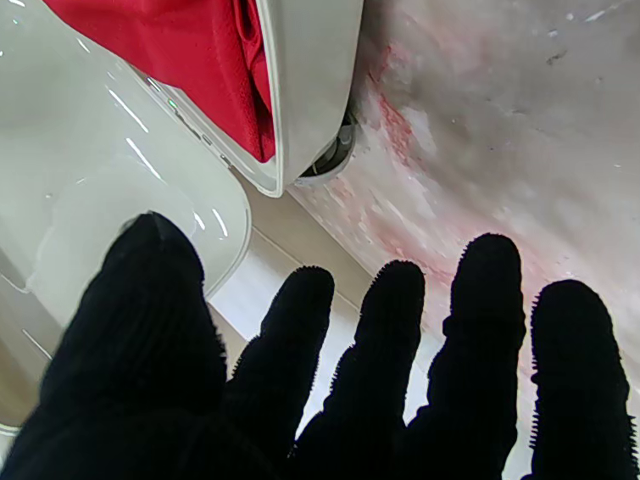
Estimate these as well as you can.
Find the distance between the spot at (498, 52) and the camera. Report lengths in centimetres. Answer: 16.3
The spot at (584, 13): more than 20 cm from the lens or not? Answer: no
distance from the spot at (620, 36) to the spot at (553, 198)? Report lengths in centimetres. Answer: 7.3
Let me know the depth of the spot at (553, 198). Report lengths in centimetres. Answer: 19.1
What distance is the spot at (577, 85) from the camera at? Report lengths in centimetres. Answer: 14.9
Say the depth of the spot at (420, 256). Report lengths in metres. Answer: 0.325
